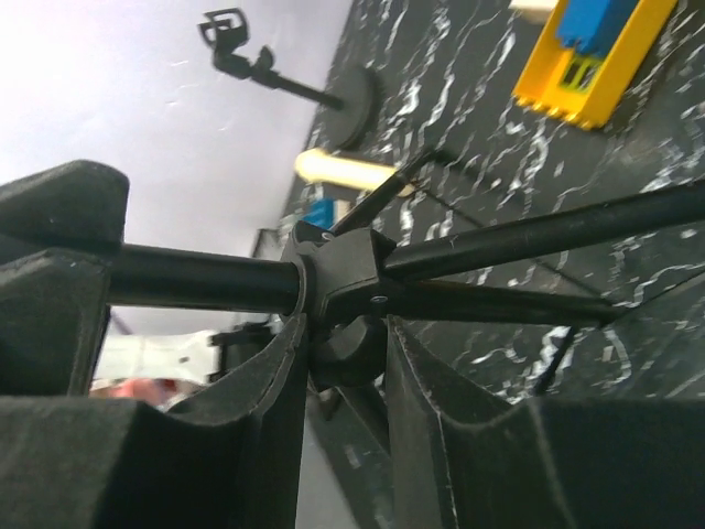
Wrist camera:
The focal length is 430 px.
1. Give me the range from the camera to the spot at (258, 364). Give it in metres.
About 0.099 metres.
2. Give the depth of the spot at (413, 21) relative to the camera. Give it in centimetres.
Looks like 50.6 centimetres.
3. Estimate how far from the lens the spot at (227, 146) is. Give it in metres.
About 0.725 metres.
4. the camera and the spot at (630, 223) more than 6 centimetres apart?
yes
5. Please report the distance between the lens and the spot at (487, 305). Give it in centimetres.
Looks like 18.0 centimetres.
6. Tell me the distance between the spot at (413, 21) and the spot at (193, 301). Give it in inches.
Roughly 19.4 inches in a straight line.
